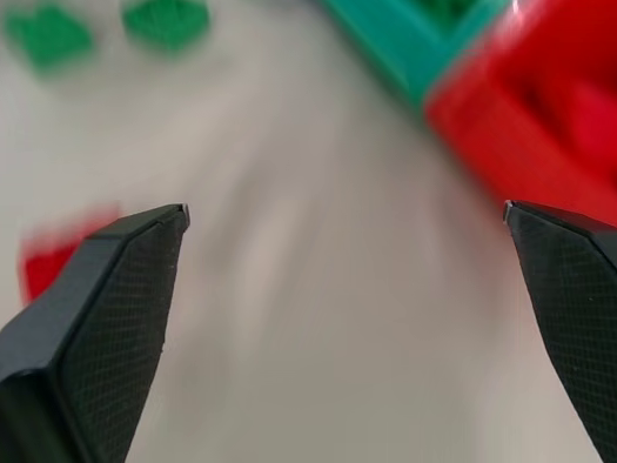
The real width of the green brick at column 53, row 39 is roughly 3 cm.
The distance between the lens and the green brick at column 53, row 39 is 22 cm.
